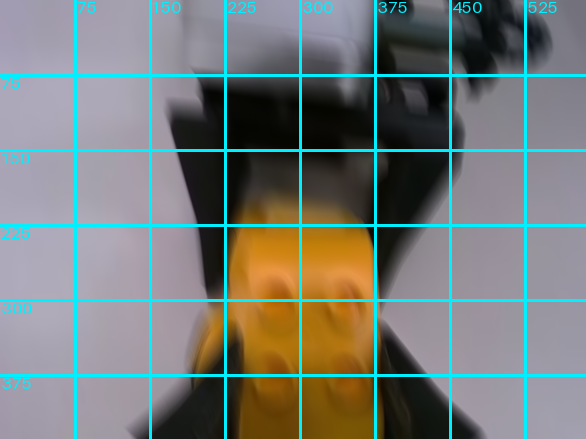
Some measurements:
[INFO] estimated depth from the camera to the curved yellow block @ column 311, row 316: 8.3 cm
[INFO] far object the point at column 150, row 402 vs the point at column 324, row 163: the point at column 324, row 163
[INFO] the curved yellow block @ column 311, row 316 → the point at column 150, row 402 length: 10.6 cm
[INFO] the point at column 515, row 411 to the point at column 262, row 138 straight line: 17.0 cm
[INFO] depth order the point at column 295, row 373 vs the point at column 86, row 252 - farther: the point at column 86, row 252
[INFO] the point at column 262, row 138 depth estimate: 18.3 cm
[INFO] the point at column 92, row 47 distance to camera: 23.5 cm
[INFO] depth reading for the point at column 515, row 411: 15.3 cm
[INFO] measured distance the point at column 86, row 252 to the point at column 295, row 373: 14.2 cm
